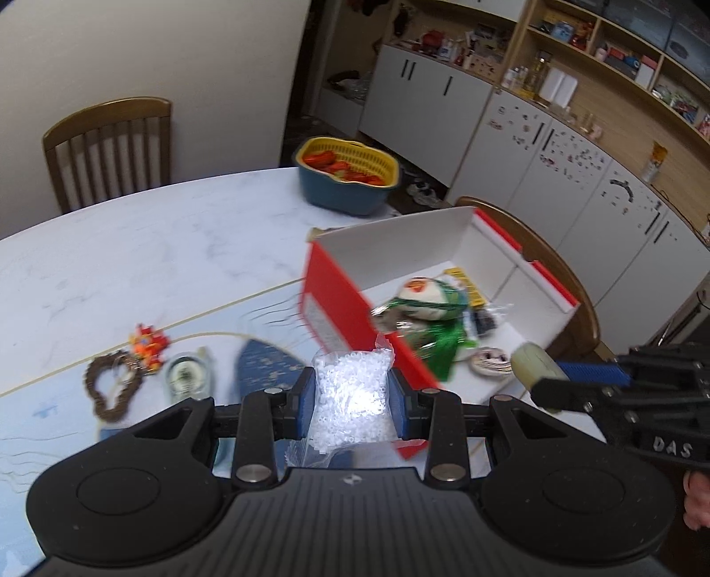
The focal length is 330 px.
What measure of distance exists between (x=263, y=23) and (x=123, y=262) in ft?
3.533

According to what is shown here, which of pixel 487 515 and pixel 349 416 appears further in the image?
pixel 349 416

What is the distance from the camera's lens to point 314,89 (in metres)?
2.733

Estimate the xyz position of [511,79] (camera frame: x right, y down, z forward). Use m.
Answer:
(0.975, -1.318, 1.535)

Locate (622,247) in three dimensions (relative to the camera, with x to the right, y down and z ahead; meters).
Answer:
(1.487, -0.269, 1.360)

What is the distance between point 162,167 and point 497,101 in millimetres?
1839

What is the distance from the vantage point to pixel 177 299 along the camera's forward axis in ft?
1.177

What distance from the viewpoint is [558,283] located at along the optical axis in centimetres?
38.7

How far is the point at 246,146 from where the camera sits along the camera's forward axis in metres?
1.256

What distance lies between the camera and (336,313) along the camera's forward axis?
0.318 m

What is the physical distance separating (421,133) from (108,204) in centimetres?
218.6

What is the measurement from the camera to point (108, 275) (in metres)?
0.350

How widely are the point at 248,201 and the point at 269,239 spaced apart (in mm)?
106

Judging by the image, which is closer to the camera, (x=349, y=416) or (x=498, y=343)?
(x=349, y=416)

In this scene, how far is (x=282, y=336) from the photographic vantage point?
36.3 centimetres

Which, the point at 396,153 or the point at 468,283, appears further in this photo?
the point at 396,153

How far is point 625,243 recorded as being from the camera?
1.341 metres

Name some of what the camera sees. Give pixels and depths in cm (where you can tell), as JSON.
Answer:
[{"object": "correction tape", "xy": [186, 377], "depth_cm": 28.5}, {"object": "red box", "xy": [337, 311], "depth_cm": 31.5}, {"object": "red-orange charm", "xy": [148, 346], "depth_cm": 29.4}, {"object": "brown bead bracelet", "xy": [110, 393]}, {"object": "yellow liner", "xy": [345, 182], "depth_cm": 47.6}]
